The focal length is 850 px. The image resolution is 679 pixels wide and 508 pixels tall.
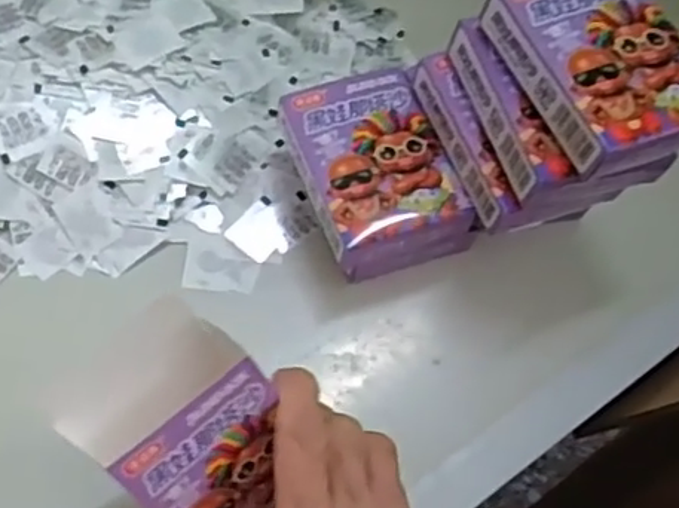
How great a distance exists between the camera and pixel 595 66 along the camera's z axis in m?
0.365

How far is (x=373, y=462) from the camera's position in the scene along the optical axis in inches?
12.96

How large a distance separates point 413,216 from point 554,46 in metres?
0.091

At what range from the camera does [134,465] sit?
29.4 cm

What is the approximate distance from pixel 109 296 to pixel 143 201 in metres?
0.051

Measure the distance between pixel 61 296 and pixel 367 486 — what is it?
189mm

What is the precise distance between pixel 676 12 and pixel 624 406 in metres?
0.259

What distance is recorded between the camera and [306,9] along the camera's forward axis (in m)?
0.509

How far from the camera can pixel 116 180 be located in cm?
42.6

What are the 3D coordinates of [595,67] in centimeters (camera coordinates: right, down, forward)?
(10.1, -7.4, 36.5)

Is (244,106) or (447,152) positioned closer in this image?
(447,152)

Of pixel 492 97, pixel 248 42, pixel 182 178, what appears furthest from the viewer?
pixel 248 42

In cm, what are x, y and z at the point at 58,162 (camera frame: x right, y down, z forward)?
(-14.2, -4.6, 42.2)

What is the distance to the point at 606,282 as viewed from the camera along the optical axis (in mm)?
456

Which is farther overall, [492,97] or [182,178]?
[182,178]

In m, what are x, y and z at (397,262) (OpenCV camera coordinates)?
(0.028, 0.005, 0.429)

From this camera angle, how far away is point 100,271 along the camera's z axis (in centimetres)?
42.0

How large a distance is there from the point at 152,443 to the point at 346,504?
0.073 meters

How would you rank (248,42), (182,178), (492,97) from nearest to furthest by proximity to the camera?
1. (492,97)
2. (182,178)
3. (248,42)

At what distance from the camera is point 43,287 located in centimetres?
41.3

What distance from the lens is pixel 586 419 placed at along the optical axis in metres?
0.417

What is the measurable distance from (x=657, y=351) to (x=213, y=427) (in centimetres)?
24.1

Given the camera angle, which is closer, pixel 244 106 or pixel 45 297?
pixel 45 297
